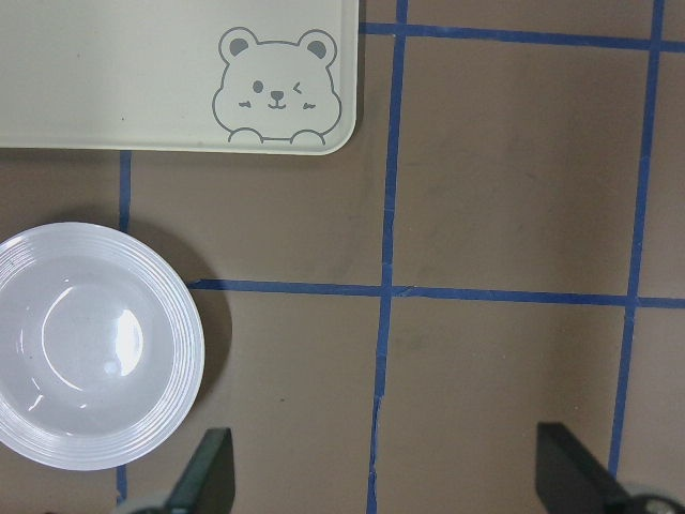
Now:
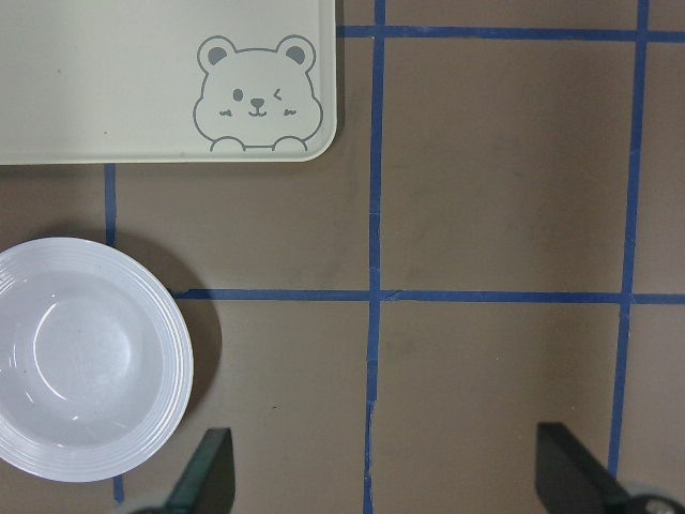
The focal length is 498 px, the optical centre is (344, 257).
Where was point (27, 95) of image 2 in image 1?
[44, 79]
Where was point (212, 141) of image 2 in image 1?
[230, 132]
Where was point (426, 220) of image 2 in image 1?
[440, 217]
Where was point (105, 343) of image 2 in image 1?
[114, 330]
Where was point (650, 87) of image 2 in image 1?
[661, 95]
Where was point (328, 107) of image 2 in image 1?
[347, 102]
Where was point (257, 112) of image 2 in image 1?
[276, 105]
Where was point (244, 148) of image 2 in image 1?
[262, 140]
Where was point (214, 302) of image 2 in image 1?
[226, 293]
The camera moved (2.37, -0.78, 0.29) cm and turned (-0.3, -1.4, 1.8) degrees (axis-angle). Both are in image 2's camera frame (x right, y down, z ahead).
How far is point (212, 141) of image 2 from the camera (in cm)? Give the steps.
Same point in image 1: (230, 132)
Lens distortion: small
With the camera's turn undone = (230, 132) rotated by (0.3, 1.4, -1.8) degrees = (239, 133)
Disparity in x = 239 - 212 = 27 px
Pixels from centre = 239 - 344 = -105 px
Depth = (focal length * move right - pixels from centre * move ahead) / disparity = (498 * 2.37 - (-105) * 0.29) / 27 = (1180.26 - (-30.45)) / 27 = 1210.71 / 27 = 44.8 cm
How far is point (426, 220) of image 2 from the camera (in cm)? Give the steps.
Same point in image 1: (440, 217)
Lens distortion: small
With the camera's turn undone = (440, 217) rotated by (0.3, 1.4, -1.8) degrees = (451, 211)
Disparity in x = 451 - 426 = 25 px
Pixels from centre = 451 - 344 = 107 px
Depth = (focal length * move right - pixels from centre * move ahead) / disparity = (498 * 2.37 - 107 * 0.29) / 25 = (1180.26 - 31.03) / 25 = 1149.23 / 25 = 46.0 cm
